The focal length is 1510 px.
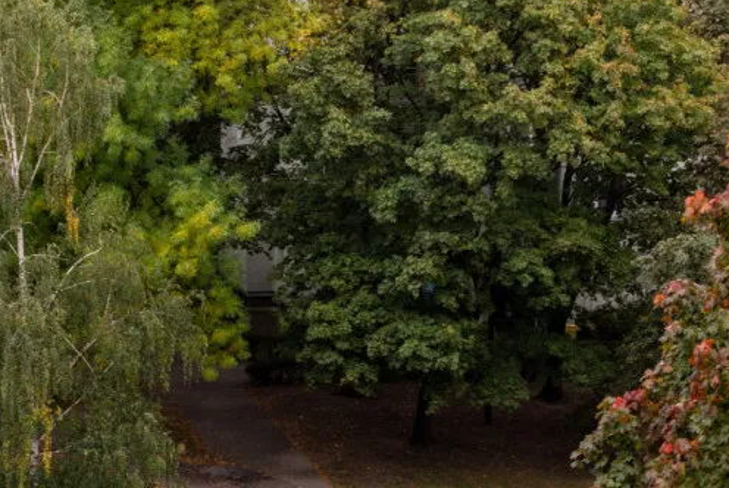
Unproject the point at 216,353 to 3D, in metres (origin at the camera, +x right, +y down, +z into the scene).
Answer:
(-2.60, 1.93, 26.50)

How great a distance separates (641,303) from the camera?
26957 mm

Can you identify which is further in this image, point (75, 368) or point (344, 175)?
point (344, 175)

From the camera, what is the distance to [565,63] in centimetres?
2517

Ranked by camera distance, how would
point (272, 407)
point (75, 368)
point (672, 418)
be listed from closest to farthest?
point (672, 418)
point (75, 368)
point (272, 407)

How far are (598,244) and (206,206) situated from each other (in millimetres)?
6783

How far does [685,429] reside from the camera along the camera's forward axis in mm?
11113

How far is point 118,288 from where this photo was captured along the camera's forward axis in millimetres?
17853

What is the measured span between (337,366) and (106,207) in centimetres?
843

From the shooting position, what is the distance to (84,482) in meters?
18.3

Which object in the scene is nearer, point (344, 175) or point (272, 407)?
point (344, 175)

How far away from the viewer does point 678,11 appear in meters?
26.5

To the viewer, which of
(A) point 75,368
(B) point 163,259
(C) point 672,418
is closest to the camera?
(C) point 672,418

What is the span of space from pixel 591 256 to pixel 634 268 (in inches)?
30.9

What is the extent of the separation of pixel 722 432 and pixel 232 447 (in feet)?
64.1

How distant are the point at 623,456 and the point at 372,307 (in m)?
13.7

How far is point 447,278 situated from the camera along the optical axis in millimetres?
25188

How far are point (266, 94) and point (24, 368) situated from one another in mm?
11140

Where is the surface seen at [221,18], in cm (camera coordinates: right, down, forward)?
(-251, -394, 2646)

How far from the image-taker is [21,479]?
17.8 m

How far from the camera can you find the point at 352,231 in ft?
89.0

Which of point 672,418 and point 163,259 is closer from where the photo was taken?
point 672,418

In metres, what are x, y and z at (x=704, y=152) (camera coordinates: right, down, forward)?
(5.82, -1.57, 26.02)
